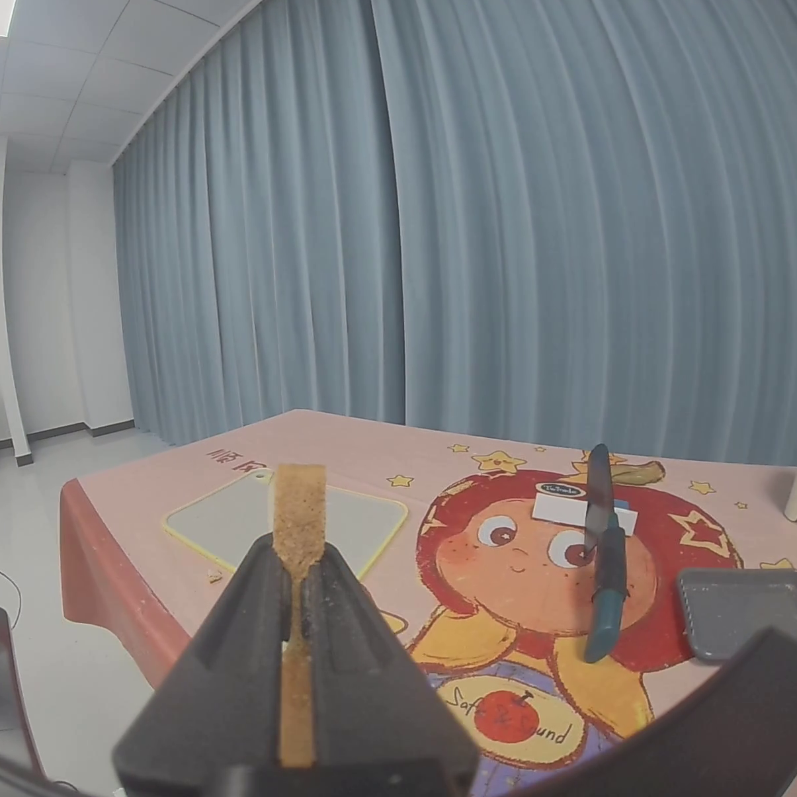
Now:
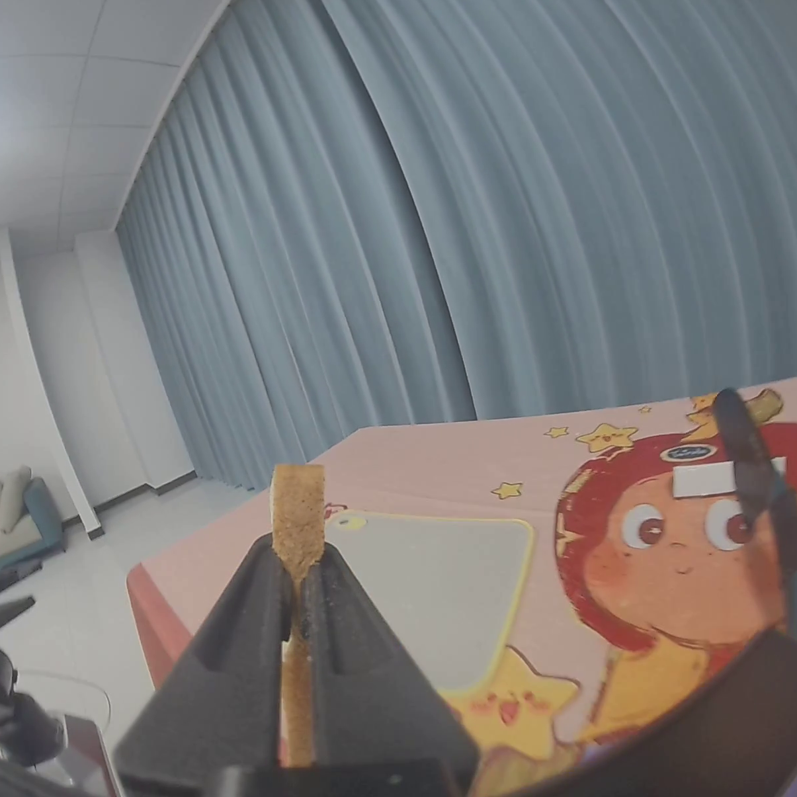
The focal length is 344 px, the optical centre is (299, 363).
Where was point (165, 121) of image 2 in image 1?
[190, 75]
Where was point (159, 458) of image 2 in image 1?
[101, 401]
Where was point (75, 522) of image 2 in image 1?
[7, 445]
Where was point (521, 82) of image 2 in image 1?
[527, 140]
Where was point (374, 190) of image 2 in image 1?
[366, 199]
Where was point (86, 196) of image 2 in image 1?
[94, 126]
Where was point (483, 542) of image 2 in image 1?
[365, 511]
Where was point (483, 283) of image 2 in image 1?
[441, 309]
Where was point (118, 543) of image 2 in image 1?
[43, 473]
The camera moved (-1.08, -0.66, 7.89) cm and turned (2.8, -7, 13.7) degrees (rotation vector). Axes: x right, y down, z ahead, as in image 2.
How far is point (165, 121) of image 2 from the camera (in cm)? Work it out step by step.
Match in image 1: (190, 75)
Lens distortion: too large to triangulate
Depth by eye ~ 208.6 cm
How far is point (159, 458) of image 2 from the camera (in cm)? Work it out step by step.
Match in image 1: (101, 401)
Lens distortion: too large to triangulate
Depth by eye ~ 335.7 cm
